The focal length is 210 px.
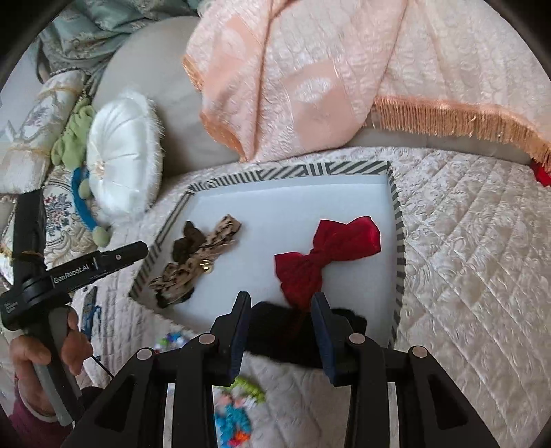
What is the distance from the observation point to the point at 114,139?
0.353m

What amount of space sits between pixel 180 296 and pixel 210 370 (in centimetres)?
19.9

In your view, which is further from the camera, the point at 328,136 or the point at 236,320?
the point at 328,136

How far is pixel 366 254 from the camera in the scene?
0.171m

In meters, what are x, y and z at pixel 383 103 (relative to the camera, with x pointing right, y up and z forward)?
(0.149, 0.198, 0.221)

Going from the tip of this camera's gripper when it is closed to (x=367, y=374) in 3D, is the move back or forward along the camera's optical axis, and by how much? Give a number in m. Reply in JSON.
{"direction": "back", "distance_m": 0.071}

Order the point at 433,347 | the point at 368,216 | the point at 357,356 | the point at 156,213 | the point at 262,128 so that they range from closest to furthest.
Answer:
the point at 357,356 → the point at 433,347 → the point at 368,216 → the point at 262,128 → the point at 156,213

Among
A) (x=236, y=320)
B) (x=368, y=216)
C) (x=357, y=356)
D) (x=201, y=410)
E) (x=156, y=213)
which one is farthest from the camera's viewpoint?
(x=156, y=213)

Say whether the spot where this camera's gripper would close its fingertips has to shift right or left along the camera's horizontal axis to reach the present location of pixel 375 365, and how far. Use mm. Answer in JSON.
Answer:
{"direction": "right", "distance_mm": 34}

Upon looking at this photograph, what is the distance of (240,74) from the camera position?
26.0 centimetres

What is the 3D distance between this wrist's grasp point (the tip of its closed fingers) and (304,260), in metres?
0.077

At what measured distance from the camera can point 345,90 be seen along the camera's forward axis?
0.736ft

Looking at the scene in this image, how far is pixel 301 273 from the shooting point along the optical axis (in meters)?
0.195

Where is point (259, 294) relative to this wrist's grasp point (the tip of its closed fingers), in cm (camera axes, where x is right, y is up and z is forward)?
(-2.0, -1.6, 9.1)

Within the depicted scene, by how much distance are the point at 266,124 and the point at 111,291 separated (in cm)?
44.8

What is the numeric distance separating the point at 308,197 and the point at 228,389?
0.242 metres

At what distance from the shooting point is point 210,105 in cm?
31.0

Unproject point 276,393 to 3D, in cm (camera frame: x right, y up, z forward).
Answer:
(-0.1, -13.0, 15.4)

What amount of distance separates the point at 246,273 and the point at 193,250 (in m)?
0.080

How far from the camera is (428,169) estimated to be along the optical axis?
0.231 meters

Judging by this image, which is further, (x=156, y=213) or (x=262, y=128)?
(x=156, y=213)

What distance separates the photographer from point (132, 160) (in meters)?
0.374

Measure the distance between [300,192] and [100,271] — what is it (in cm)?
25.2

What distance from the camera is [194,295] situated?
25.0cm

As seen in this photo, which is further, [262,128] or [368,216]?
[262,128]

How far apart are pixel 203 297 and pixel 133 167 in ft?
1.210

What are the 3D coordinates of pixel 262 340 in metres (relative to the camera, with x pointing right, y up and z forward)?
(-0.011, -0.073, 0.150)
